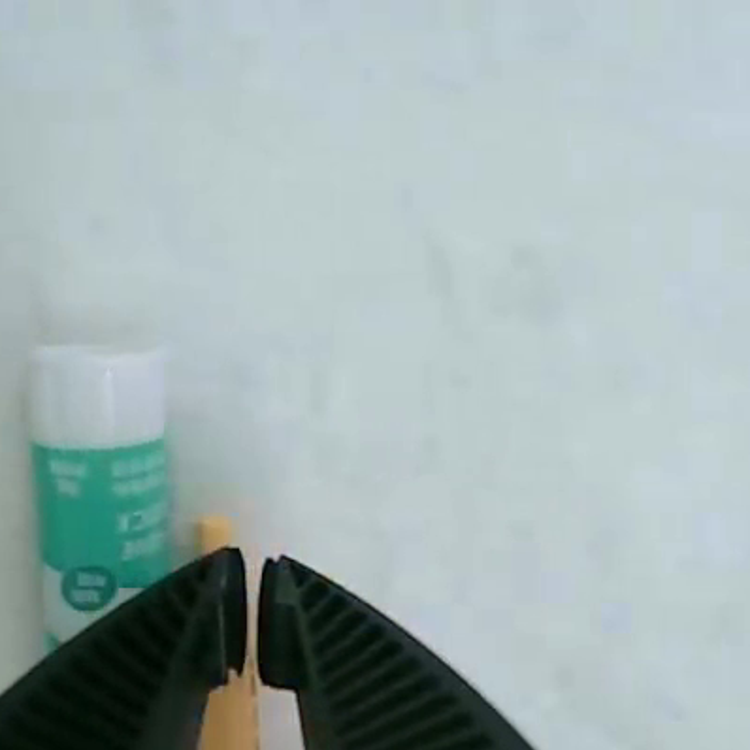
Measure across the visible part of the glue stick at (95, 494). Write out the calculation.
True span ≈ 2.3 cm
Opposite edges: (36, 497), (167, 491)
Apparent span = √((167 - 36)² + (497 - 491)²) = 131 px
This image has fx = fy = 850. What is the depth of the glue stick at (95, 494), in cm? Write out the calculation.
Distance from the camera = focal length × true span / apparent span = 850 × 2.3 / 131 = 14.9 cm
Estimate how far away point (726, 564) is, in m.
0.147
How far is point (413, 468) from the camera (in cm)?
14.6
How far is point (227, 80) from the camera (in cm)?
13.3
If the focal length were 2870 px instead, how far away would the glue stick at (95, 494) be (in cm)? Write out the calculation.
Distance from the camera = focal length × true span / apparent span = 2870 × 2.3 / 131 = 50.4 cm
